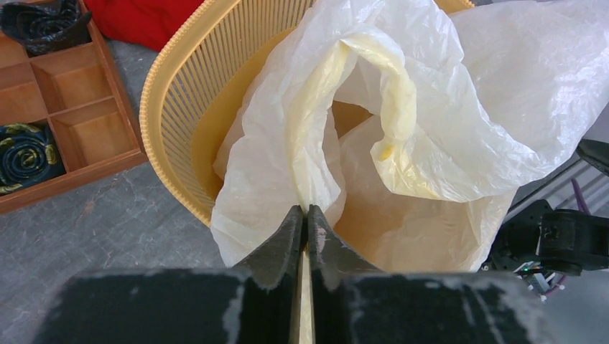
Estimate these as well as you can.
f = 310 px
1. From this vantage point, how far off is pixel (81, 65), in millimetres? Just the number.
454
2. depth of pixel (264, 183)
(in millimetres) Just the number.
165
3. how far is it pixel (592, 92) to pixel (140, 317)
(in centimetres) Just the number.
23.8
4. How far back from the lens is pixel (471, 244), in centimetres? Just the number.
22.7
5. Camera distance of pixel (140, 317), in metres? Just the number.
0.030
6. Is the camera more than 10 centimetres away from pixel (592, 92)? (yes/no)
yes
